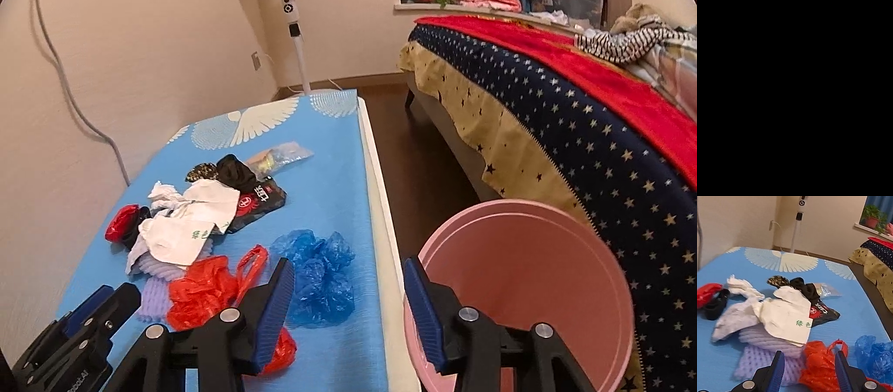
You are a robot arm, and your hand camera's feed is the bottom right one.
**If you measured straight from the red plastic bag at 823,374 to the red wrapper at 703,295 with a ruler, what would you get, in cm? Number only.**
22.4

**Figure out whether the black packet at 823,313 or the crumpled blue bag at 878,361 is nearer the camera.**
crumpled blue bag

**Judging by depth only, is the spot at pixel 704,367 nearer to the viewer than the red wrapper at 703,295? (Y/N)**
Y.

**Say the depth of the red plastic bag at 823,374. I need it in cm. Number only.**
15.0

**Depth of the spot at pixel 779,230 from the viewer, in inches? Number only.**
59.1

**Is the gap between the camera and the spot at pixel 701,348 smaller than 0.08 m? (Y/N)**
N.

